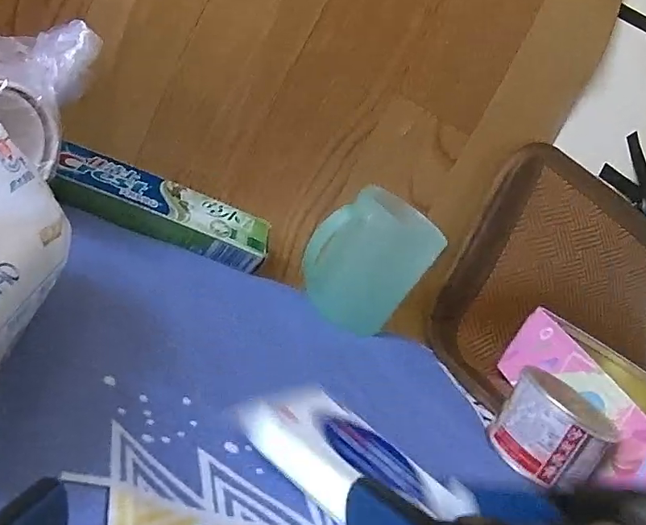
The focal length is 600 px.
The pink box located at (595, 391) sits 43.3 centimetres from the camera.
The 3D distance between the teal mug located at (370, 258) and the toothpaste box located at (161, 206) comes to 16.2 centimetres.
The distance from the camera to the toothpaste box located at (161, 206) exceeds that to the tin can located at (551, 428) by 7.7 centimetres.
